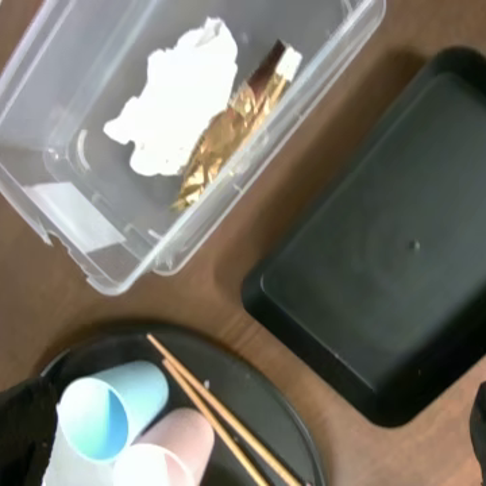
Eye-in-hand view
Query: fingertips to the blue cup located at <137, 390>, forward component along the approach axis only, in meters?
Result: 0.240m forward.
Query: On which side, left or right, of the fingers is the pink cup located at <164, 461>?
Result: The answer is left.
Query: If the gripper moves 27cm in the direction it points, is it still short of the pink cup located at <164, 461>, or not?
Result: No.
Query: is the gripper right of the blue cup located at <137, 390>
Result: Yes.
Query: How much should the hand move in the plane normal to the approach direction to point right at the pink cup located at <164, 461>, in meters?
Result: Shift 0.092m left and 0.284m down.
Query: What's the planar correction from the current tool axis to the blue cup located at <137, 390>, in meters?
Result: Move the gripper 0.117m left and 0.225m down.
